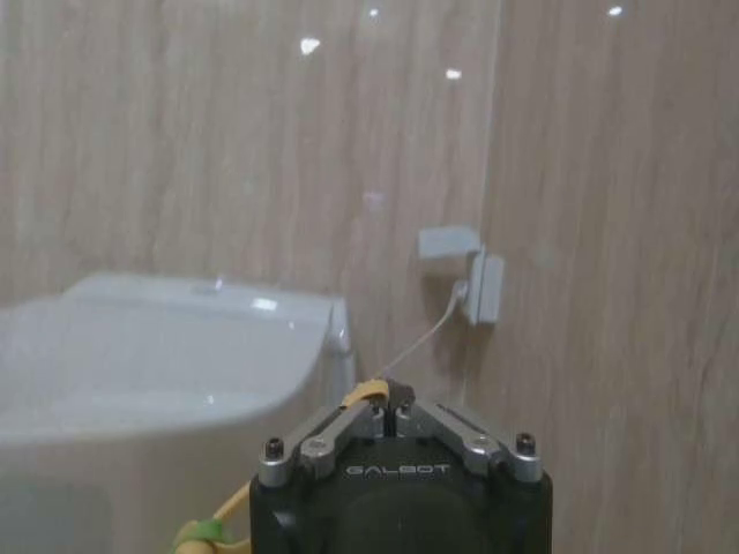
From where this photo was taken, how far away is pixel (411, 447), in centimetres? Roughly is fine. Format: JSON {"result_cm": 13}
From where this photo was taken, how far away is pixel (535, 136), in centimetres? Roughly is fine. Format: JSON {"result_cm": 53}
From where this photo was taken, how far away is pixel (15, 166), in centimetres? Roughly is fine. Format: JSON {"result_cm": 71}
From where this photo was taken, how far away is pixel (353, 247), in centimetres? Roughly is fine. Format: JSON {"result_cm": 74}
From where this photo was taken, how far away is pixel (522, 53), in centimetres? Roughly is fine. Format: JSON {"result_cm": 62}
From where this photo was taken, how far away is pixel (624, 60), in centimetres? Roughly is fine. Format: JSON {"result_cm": 36}
